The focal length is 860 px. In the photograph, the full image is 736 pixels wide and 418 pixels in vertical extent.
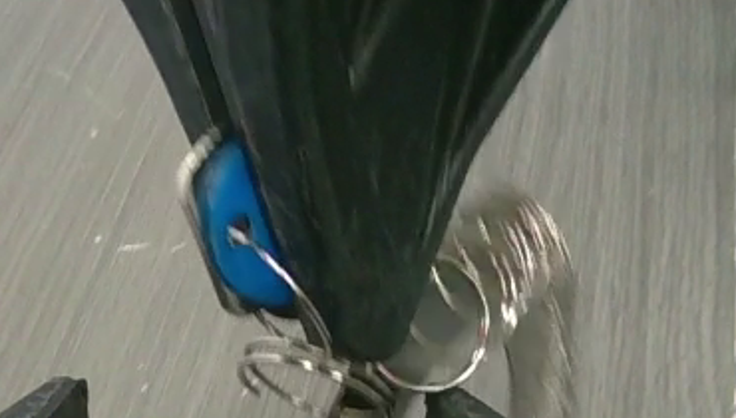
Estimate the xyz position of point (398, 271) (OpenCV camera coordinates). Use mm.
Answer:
(3, 8, 107)

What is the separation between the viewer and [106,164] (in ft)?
1.536

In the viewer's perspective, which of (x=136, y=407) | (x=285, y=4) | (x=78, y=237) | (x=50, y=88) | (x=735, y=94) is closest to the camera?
(x=285, y=4)

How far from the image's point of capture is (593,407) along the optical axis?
0.300 m

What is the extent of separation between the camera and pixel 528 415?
0.972 ft

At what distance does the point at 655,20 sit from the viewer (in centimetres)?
42.0

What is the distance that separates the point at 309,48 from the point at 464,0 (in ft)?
0.085

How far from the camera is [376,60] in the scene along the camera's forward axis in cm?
9.4

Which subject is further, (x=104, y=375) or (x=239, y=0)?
(x=104, y=375)

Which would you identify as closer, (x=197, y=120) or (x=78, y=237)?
(x=197, y=120)

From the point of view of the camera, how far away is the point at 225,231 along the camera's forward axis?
96 mm

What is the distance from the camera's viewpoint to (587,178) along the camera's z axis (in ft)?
1.207

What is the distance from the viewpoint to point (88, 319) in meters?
0.394

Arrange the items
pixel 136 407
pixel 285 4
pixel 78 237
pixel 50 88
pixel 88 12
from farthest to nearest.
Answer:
pixel 88 12
pixel 50 88
pixel 78 237
pixel 136 407
pixel 285 4

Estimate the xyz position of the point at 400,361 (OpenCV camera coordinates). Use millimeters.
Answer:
(5, 23, 129)

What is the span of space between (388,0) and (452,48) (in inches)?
0.53

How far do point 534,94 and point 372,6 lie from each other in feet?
1.078

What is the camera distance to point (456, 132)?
0.108 metres

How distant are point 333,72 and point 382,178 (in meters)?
0.016

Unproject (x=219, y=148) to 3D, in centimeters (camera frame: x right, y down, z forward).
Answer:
(-1.6, -0.7, 9.5)

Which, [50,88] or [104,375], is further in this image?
[50,88]

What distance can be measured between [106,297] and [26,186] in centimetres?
11.7

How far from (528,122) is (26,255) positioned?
0.260m
